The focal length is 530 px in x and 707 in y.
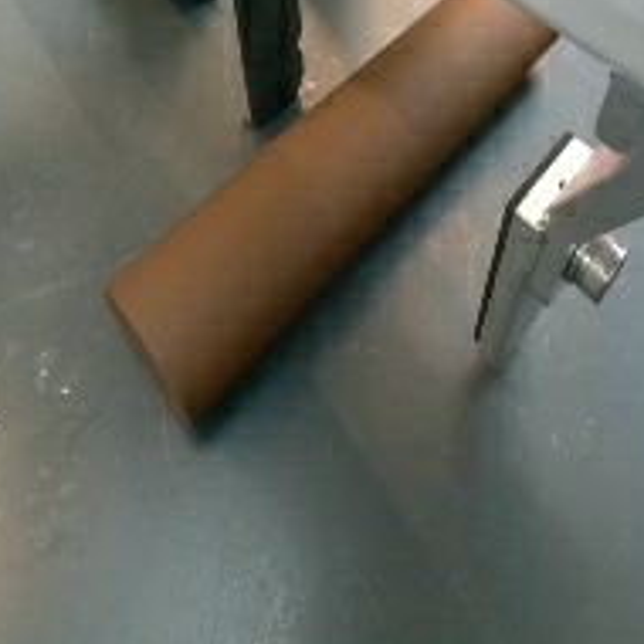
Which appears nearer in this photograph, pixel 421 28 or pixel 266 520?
pixel 266 520

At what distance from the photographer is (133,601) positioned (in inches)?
4.44

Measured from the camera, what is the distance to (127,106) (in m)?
0.17

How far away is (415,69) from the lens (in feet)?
0.47

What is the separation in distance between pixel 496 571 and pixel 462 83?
3.84 inches

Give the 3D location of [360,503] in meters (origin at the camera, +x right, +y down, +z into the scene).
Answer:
(0.009, 0.031, 0.121)

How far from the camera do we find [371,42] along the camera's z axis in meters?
0.18

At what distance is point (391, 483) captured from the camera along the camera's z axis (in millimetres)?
122

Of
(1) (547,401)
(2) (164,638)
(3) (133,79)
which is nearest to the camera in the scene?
(2) (164,638)

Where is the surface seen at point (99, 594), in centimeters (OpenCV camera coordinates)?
(-4.6, 4.3, 11.3)

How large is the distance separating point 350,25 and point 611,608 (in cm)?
15.7

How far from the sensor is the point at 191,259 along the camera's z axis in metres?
0.12

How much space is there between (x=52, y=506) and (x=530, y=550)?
10.6 centimetres

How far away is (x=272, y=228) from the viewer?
0.12 meters

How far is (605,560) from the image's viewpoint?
0.12 metres

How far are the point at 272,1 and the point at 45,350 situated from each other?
99 mm

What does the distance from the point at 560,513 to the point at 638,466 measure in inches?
0.91

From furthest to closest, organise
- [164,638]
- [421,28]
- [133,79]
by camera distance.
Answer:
[133,79], [421,28], [164,638]

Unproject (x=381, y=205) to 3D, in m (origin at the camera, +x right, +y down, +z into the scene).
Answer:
(0.015, -0.023, 0.136)

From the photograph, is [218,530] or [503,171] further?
[503,171]

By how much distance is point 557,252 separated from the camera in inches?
4.16

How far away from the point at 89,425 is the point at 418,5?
15.5cm

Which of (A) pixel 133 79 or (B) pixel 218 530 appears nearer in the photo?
(B) pixel 218 530
